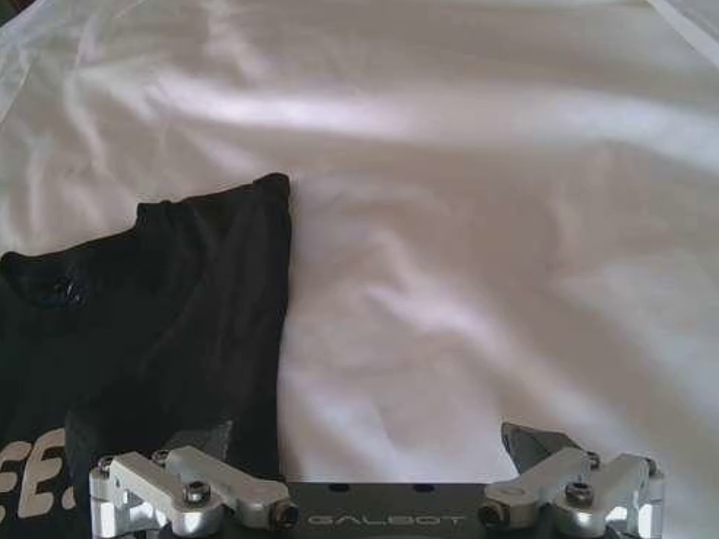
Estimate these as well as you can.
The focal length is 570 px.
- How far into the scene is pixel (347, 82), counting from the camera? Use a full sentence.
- Pixel (347, 82) is at a depth of 17.1 in.
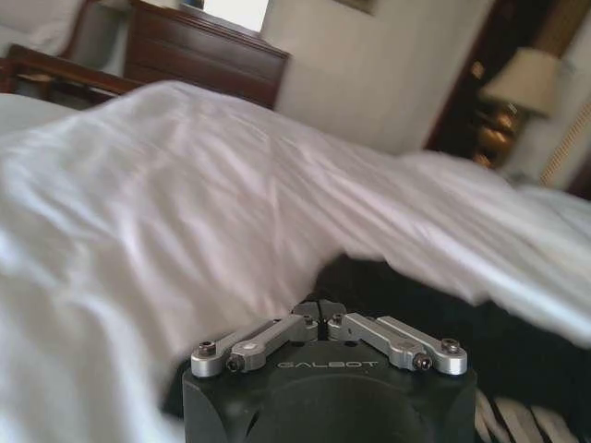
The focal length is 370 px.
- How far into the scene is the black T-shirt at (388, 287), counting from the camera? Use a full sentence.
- The black T-shirt at (388, 287) is at a depth of 18.4 in.
